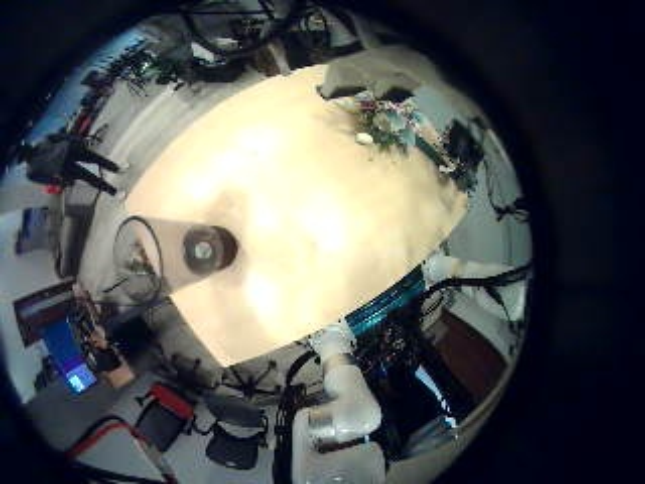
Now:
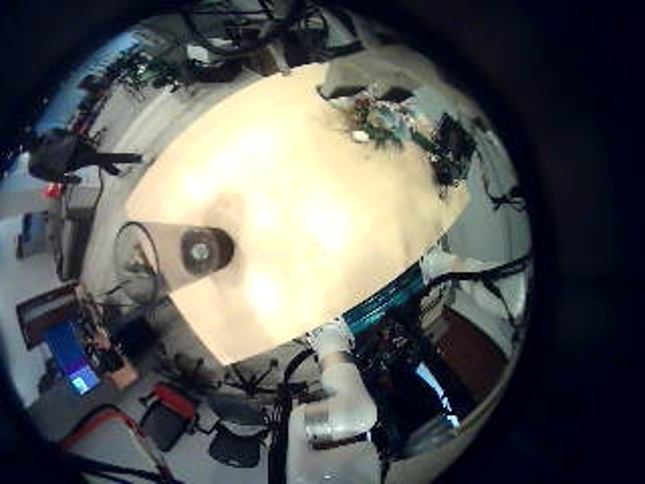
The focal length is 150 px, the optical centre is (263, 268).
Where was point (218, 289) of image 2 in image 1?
[220, 289]
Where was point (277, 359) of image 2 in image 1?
[275, 361]
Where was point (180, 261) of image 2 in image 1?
[182, 260]
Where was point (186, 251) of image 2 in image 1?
[188, 249]
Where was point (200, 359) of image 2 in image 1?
[198, 360]
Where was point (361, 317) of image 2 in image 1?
[363, 319]
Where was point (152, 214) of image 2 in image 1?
[153, 212]
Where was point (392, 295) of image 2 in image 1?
[393, 297]
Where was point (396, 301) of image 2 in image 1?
[397, 303]
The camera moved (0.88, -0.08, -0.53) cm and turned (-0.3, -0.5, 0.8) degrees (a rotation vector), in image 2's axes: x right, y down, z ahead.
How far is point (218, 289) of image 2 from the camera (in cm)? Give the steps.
In image 1: (220, 289)
Lens distortion: small
Without the rotation = (220, 289) rotated by (0.3, 0.5, -0.8) degrees = (222, 289)
Parallax in x = 222 - 218 = 4 px, too small to triangulate
Estimated depth: about 43.6 cm
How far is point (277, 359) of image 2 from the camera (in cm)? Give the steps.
In image 1: (275, 361)
Lens distortion: too large to triangulate
Estimated depth: about 132.6 cm
